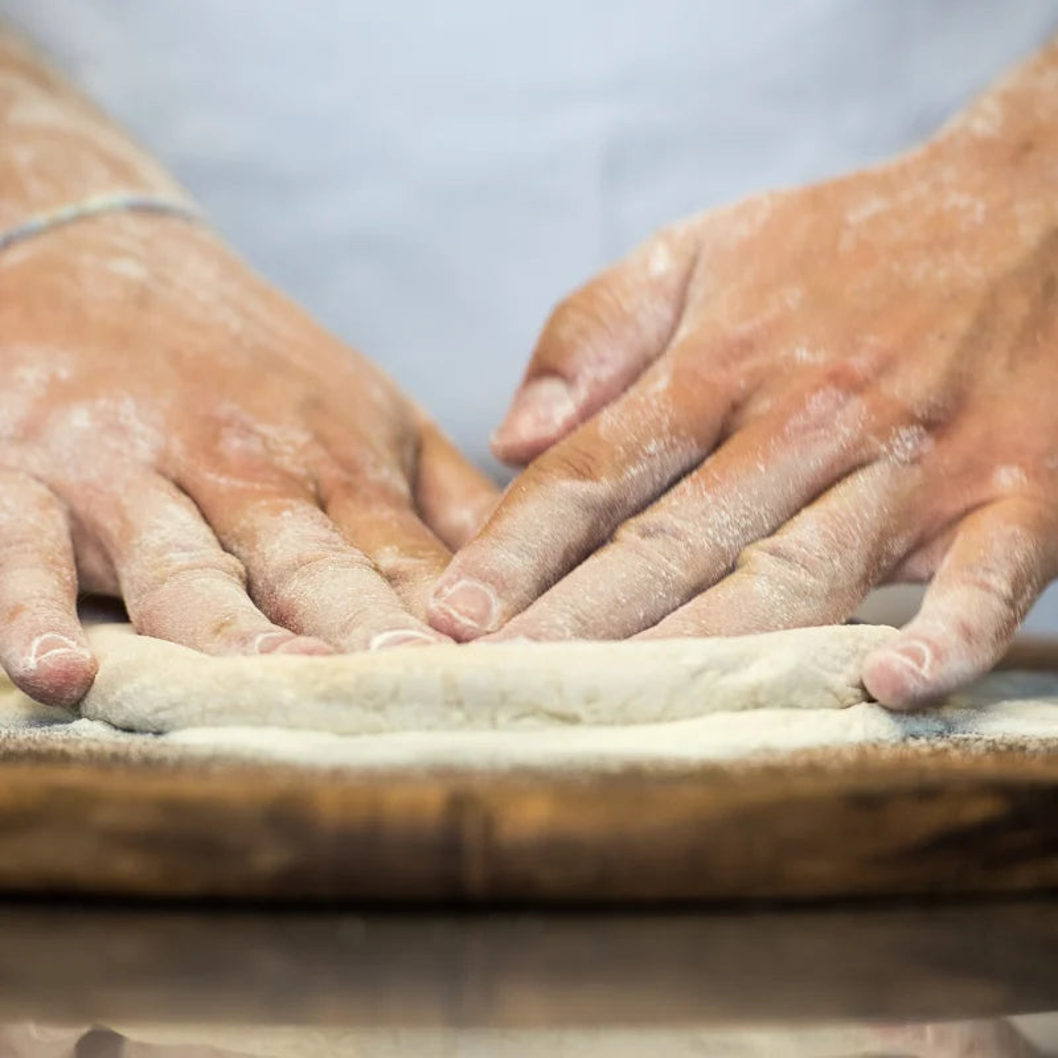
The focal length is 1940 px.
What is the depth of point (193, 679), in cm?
35.1
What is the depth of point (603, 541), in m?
0.406
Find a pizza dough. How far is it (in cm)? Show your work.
Pixel: (472, 684)
Edge pixels: (82, 704), (889, 638)
Span in the image = sqrt((889 - 82)^2 + (704 - 638)^2) = 810 px
True span ≈ 14.5 cm
Depth = focal length * true span / span in the image = 1940 * 14.5 / 810 = 34.7 cm
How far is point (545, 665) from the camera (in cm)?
34.6
